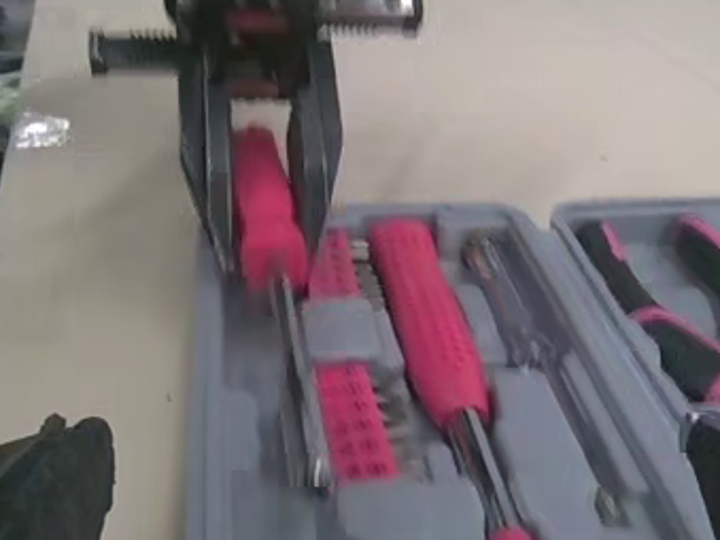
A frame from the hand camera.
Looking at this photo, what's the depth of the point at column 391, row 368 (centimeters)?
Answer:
23.1 centimeters.
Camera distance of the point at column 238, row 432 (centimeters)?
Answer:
21.4 centimeters.
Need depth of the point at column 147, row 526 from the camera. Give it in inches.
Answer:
7.4 inches.
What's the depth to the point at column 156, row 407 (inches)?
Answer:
8.8 inches.
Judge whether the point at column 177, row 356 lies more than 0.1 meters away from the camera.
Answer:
Yes.
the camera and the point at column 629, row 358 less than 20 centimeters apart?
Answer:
No.
